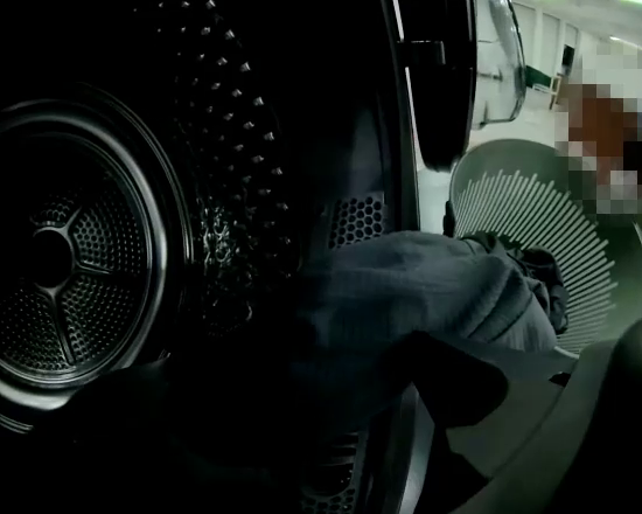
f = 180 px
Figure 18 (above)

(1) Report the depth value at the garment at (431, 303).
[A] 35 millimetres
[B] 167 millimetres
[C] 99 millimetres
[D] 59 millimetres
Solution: [C]
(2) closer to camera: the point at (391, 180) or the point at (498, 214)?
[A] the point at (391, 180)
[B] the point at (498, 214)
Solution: [A]
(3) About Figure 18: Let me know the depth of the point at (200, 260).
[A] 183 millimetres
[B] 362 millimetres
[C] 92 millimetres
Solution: [B]
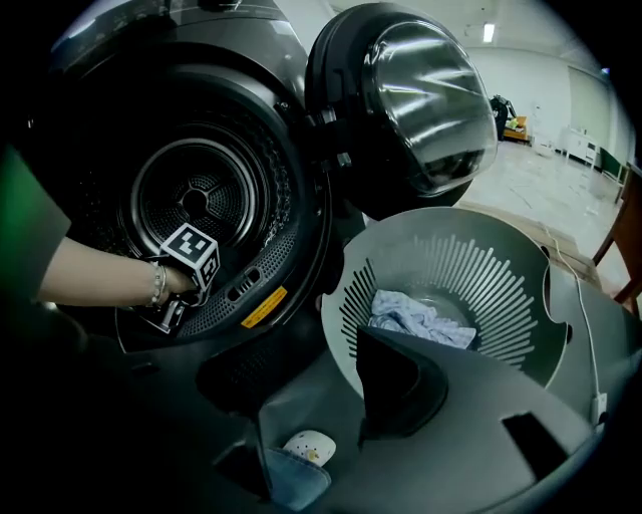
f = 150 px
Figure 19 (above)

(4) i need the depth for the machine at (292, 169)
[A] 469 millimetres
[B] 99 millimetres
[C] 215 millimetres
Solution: [C]
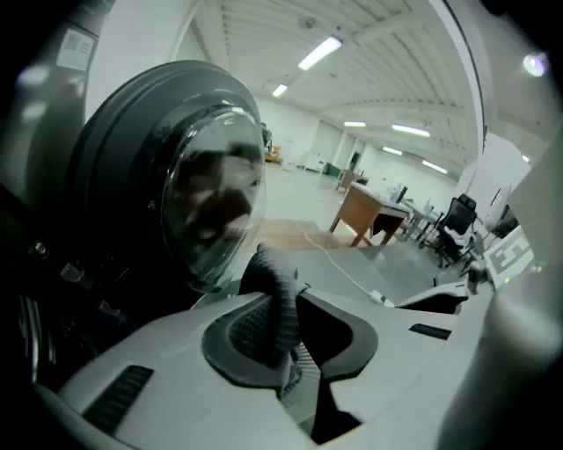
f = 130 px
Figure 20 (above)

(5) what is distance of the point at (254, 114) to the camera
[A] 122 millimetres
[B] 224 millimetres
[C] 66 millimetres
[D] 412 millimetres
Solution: [B]
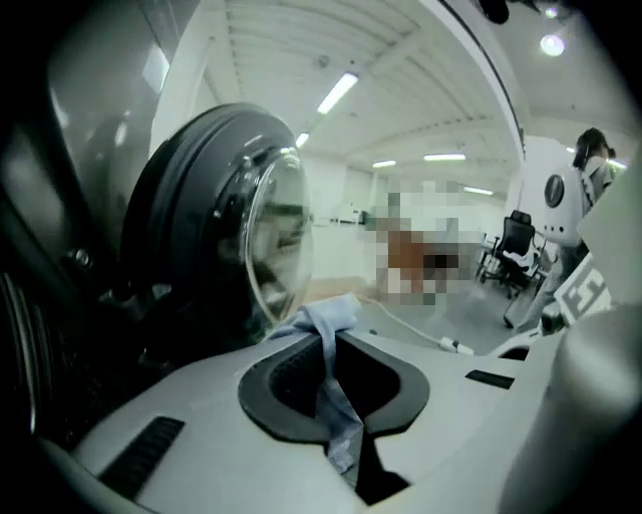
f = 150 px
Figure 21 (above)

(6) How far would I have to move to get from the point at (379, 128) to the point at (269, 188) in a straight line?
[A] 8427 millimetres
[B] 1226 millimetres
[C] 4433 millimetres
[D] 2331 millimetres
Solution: [C]
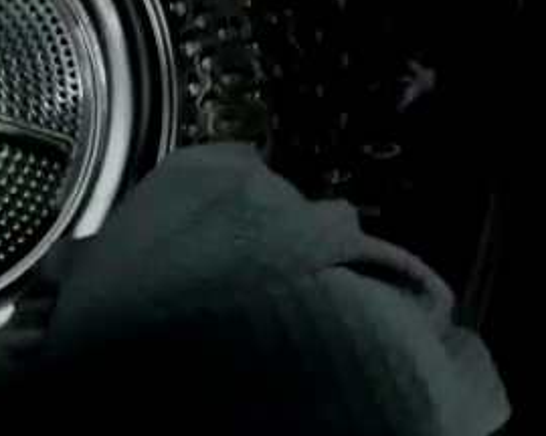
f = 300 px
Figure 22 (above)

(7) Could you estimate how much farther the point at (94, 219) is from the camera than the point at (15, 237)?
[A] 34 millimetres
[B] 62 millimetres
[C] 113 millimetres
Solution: [B]
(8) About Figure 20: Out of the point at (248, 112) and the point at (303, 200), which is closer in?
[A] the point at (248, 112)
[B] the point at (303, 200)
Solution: [A]
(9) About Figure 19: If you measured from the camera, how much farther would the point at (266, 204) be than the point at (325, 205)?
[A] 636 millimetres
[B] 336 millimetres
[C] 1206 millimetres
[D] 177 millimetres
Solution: [B]
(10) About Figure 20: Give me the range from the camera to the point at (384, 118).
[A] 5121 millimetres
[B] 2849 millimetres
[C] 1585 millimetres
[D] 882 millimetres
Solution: [B]
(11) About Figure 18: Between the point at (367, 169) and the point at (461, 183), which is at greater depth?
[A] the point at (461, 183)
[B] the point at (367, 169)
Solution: [A]
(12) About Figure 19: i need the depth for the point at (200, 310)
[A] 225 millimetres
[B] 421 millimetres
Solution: [A]
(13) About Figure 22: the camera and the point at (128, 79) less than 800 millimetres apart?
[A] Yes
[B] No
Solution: [A]
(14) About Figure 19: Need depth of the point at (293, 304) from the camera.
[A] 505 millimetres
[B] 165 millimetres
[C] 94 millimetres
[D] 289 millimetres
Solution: [D]
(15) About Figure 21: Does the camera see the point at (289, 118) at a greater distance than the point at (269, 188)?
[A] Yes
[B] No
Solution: [A]
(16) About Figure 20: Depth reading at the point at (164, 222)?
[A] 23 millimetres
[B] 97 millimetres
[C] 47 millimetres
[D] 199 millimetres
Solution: [B]
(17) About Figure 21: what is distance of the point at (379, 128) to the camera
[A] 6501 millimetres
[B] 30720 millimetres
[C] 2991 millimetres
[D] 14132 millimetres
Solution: [C]
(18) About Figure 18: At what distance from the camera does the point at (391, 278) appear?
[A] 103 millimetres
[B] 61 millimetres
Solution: [A]
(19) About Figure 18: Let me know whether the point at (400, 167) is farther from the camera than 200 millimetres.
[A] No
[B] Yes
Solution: [A]
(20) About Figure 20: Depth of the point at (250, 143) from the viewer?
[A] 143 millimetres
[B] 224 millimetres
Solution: [B]
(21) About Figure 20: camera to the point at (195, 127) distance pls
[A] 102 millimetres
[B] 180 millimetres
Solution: [A]
